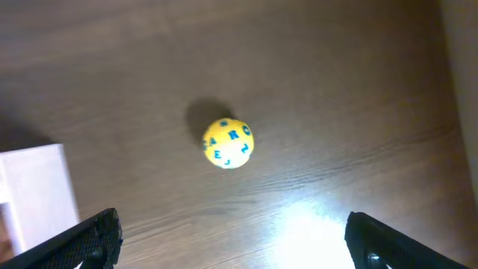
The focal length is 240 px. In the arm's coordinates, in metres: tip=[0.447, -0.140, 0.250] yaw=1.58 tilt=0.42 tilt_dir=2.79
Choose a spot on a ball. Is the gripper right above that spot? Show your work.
Ball: pixel (228, 138)
Spot straight below the gripper: (211, 155)
Error right in the image ≈ 0.019 m
Error up in the image ≈ 0.021 m
Image right, in the arm's axes = (cos(yaw), sin(yaw)) = (cos(1.58), sin(1.58)) = (-0.009, 1.000)
Image up, in the arm's axes = (-sin(yaw), cos(yaw)) = (-1.000, -0.009)
Move = error right × image right + error up × image up = 0.019 × (-0.009, 1.000) + 0.021 × (-1.000, -0.009) = (-0.021, 0.019) m
New position = tip + move = (0.447, -0.140) + (-0.021, 0.019) = (0.426, -0.121) m
Length of the move = √((-0.021)² + 0.019²) = 0.028 m
Lined up (within 0.02 m)? 0.028 ≥ 0.02, so no
